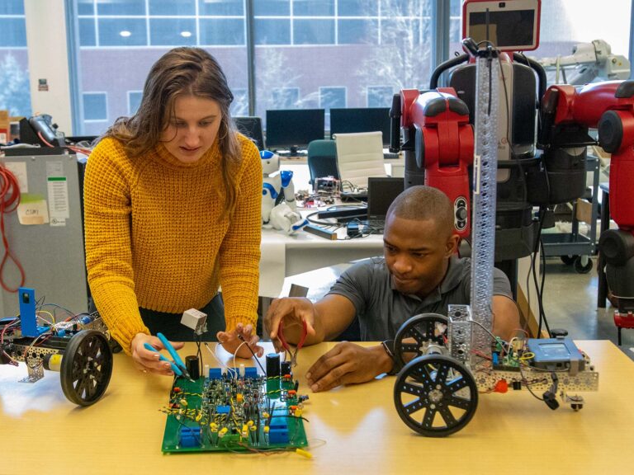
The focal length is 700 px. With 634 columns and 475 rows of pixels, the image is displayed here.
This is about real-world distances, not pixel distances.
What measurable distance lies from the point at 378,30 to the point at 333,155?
8.21 feet

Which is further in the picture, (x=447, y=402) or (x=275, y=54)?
(x=275, y=54)

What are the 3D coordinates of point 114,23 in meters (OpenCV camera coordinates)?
(-2.00, -2.11, 6.81)

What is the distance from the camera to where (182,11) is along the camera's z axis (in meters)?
6.79

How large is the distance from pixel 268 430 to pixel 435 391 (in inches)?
11.0

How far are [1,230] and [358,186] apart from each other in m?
2.01

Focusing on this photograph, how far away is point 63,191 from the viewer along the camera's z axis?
10.1ft

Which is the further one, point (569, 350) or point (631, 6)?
point (631, 6)

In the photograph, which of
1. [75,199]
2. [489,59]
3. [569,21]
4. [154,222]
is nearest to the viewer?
[489,59]

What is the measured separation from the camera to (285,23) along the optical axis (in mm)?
6876

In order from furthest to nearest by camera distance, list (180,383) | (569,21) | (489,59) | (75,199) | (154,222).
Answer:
(569,21) > (75,199) > (154,222) > (180,383) > (489,59)

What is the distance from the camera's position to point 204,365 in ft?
4.72

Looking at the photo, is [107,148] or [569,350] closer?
[569,350]

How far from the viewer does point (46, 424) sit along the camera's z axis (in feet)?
3.92

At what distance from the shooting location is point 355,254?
295 cm

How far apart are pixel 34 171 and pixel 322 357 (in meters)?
2.15

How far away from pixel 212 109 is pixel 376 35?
18.9 feet

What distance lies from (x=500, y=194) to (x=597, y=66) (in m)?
2.70

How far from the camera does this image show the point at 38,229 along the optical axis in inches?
122

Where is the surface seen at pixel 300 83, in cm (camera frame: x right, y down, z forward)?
(-17, -154, 700)

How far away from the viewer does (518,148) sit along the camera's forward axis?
1.96m

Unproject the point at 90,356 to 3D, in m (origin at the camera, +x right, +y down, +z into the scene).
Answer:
(-0.42, 0.22, 1.28)

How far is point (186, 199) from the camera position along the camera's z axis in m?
1.61
